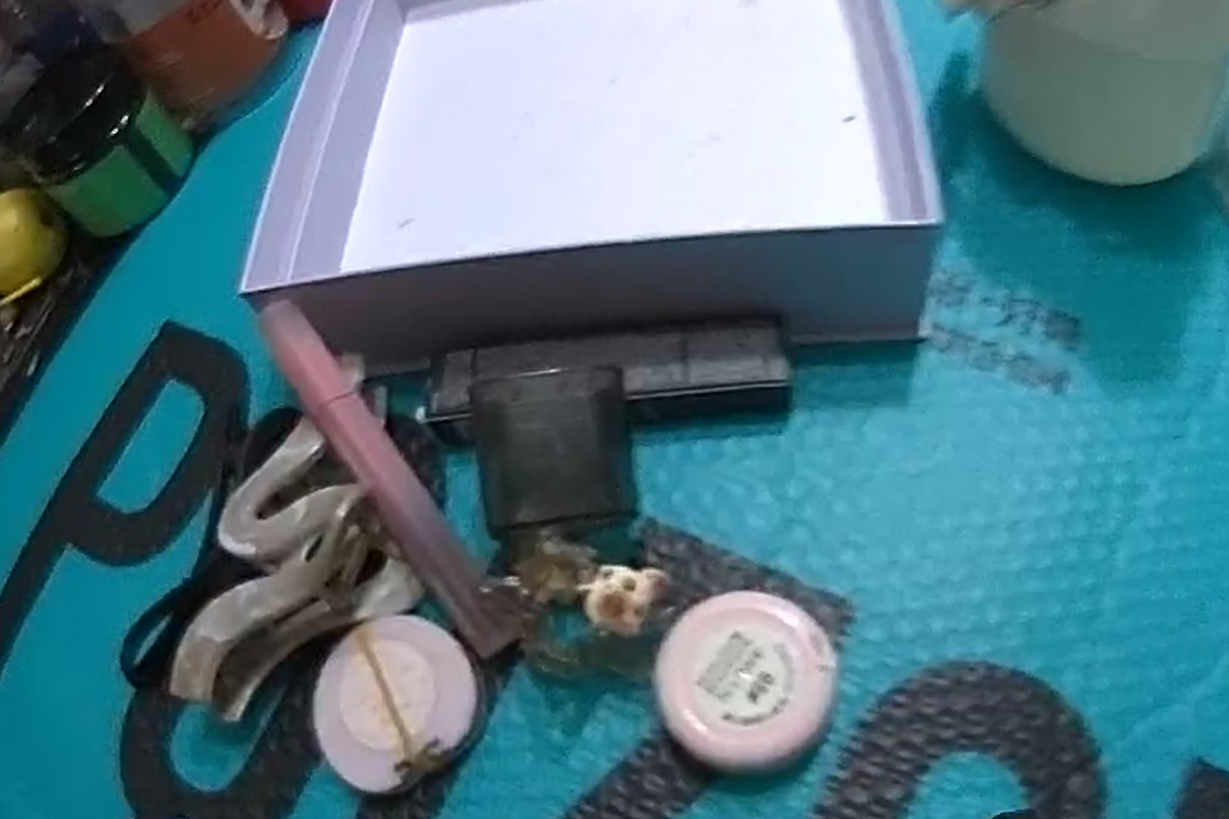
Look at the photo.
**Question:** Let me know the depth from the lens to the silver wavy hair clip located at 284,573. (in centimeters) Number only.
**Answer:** 26.6

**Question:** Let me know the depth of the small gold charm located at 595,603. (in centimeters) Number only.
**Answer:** 24.1

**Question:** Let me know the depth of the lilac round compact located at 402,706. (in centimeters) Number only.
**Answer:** 26.4

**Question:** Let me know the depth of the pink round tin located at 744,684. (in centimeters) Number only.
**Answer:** 23.7

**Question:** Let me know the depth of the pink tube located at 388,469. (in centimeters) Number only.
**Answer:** 26.9

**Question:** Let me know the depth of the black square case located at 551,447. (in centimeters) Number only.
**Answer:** 25.0

